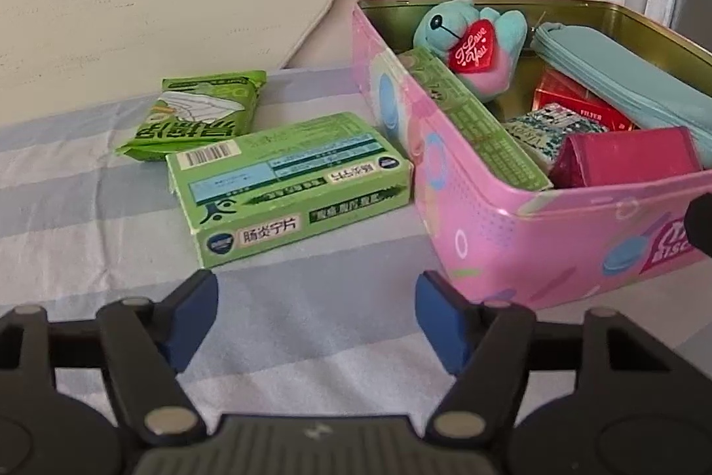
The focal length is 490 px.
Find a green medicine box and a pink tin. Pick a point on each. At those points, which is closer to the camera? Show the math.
Green medicine box: at (291, 187), depth ≈ 25.2 cm
Pink tin: at (622, 230), depth ≈ 18.7 cm
Compare the depths: 18.7 < 25.2
Closer to the camera: pink tin
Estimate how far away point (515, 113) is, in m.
0.373
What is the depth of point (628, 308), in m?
0.203
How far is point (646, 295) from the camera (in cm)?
20.8
